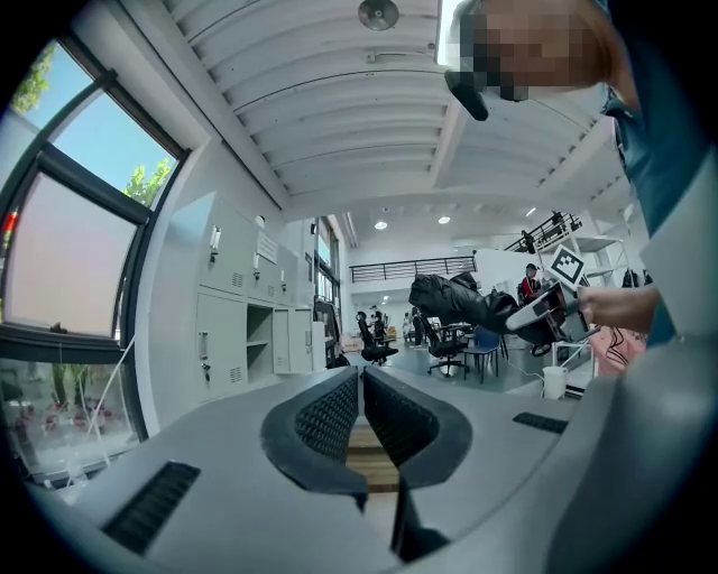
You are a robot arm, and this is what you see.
<question>please estimate depth for the spot at pixel (x=301, y=368)
(Unit: centimeters) Reply in plain English.</question>
<answer>In this image, the depth of the spot at pixel (x=301, y=368) is roughly 94.2 centimeters.</answer>
<question>If I'm looking through this camera, how far away is the spot at pixel (x=228, y=232) (centimeters)? Reply in plain English.</question>
<answer>Seen from the camera, the spot at pixel (x=228, y=232) lies at a depth of 54.8 centimeters.</answer>
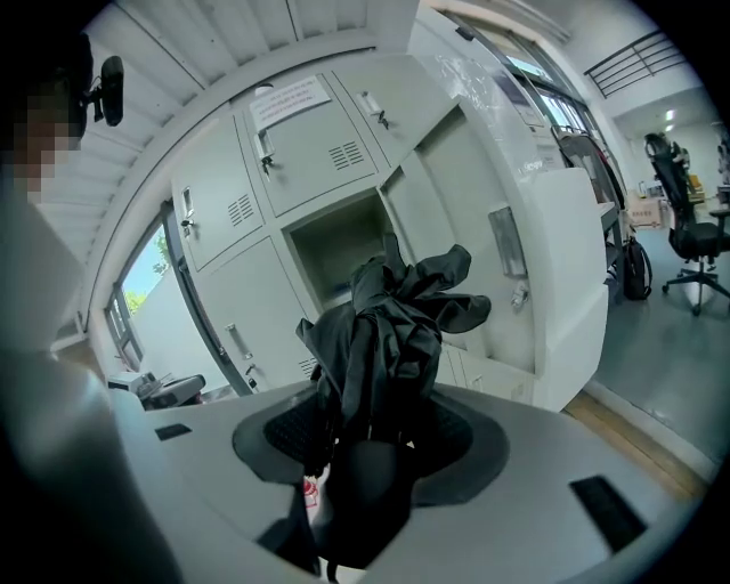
<question>please estimate depth for the spot at pixel (x=370, y=361)
(Unit: centimeters) Reply in plain English.</question>
<answer>In this image, the depth of the spot at pixel (x=370, y=361) is roughly 8.7 centimeters.</answer>
<question>If I'm looking through this camera, how far away is the spot at pixel (x=367, y=135) (centimeters)? Reply in plain English.</question>
<answer>Seen from the camera, the spot at pixel (x=367, y=135) lies at a depth of 33.8 centimeters.</answer>
